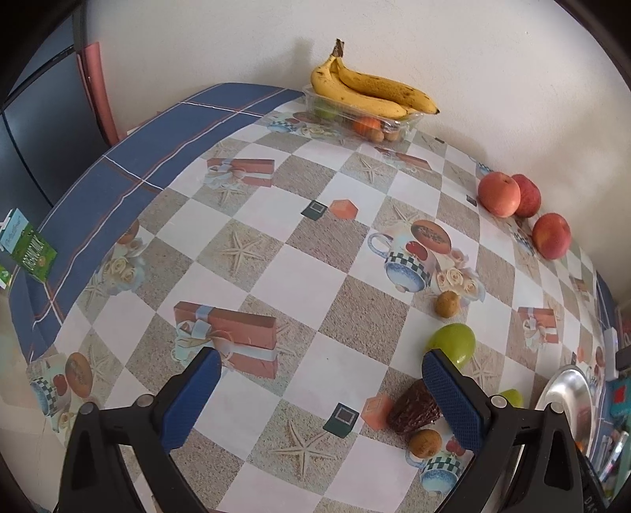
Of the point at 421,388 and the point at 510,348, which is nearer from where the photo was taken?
the point at 421,388

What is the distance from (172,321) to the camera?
0.579 feet

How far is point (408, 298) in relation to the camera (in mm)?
212

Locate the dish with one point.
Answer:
[568, 395]

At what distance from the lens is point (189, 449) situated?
0.132 meters

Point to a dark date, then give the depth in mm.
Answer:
(414, 407), 145 mm

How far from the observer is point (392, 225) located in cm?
24.7

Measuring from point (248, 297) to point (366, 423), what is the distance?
0.139 metres

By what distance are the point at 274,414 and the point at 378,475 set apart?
9.7 cm

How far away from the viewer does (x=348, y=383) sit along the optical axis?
6.79 inches

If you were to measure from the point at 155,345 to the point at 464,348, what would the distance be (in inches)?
9.94

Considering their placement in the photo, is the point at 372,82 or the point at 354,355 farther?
the point at 372,82

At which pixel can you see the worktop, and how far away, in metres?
(300, 284), 0.207 metres

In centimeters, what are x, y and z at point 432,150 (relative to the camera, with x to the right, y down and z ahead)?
(19.9, -22.3, 35.0)

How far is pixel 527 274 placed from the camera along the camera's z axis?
0.786 feet

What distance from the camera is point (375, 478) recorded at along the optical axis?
0.136 m

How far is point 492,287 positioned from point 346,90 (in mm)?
345

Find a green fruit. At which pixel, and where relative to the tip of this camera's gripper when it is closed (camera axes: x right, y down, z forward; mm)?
(454, 343), offset (104, 16, 30)

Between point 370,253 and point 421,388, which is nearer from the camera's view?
point 421,388

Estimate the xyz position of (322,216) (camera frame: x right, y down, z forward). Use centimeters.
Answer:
(0.3, -6.2, 24.3)

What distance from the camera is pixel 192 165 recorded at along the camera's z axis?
0.865ft
